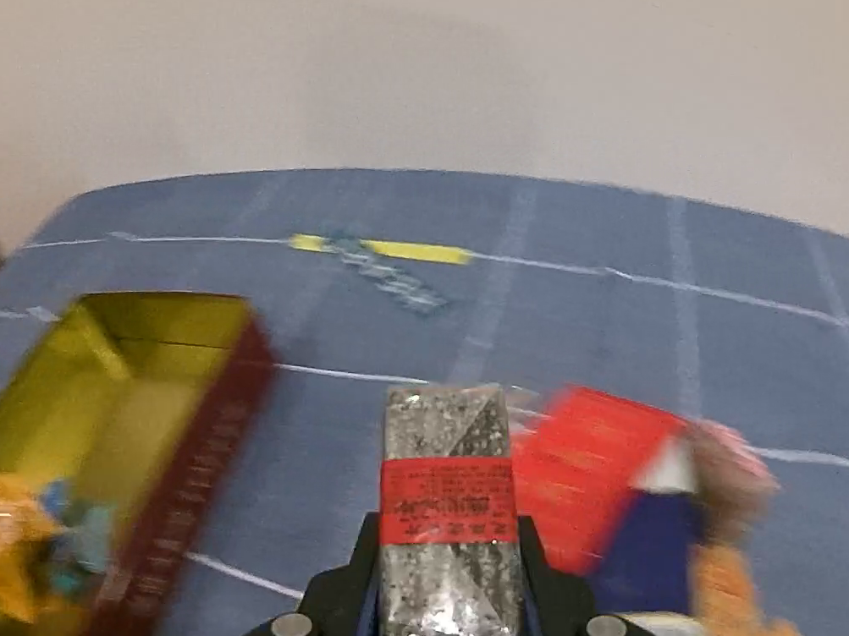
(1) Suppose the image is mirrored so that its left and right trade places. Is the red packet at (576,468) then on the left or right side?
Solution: left
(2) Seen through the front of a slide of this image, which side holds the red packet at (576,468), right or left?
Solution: right
